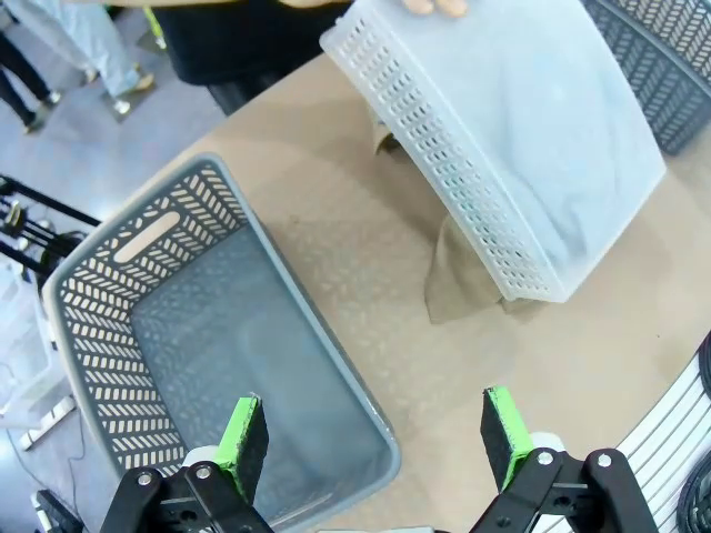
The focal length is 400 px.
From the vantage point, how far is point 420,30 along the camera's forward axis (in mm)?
229

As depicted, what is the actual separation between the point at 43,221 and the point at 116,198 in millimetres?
548

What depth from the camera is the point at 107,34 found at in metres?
1.357

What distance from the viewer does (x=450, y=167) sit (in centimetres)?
28.0

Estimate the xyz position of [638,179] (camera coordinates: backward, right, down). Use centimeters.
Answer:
(-29.5, 25.5, -8.1)

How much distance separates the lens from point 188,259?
42.8cm

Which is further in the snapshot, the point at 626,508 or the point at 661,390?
the point at 661,390

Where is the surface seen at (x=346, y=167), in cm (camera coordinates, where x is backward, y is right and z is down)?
(-44.5, -1.1, -11.6)

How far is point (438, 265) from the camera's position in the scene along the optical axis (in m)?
0.387

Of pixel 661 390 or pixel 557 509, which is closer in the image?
pixel 557 509

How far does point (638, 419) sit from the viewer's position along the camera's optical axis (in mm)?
322

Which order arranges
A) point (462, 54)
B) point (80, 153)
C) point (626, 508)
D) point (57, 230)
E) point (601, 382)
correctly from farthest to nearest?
1. point (80, 153)
2. point (57, 230)
3. point (601, 382)
4. point (462, 54)
5. point (626, 508)

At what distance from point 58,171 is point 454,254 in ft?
7.382

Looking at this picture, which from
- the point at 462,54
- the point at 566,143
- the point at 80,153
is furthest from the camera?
the point at 80,153

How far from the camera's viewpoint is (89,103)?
1.839 metres

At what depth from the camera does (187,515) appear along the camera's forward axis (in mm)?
83

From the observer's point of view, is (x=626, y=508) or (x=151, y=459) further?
(x=151, y=459)

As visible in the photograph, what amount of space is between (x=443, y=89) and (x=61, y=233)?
78.17 inches

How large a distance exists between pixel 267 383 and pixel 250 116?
33.4 cm

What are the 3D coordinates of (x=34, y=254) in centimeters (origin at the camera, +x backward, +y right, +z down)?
(-155.1, -159.1, -7.4)

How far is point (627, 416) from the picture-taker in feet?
1.068

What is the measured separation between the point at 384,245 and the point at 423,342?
106mm

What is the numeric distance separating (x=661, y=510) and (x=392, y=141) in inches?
20.50
